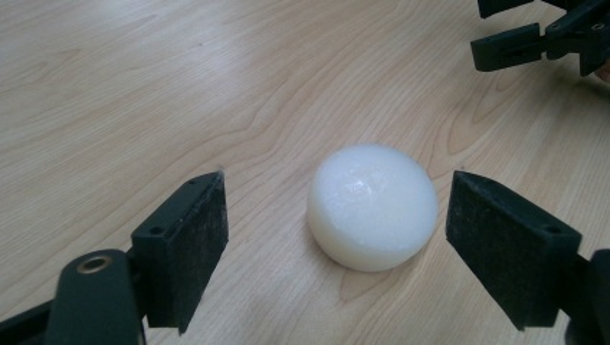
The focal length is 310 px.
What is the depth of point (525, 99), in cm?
24.8
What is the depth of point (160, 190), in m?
0.187
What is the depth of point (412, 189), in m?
0.154
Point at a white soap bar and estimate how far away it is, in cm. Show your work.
Position in the image: (373, 206)
Edge pixels: (307, 207), (436, 207)
Apparent span = 436 - 307 = 129 px
Real span ≈ 6.3 cm
Distance = focal length × real span / apparent span = 310 × 6.3 / 129 = 15.1 cm
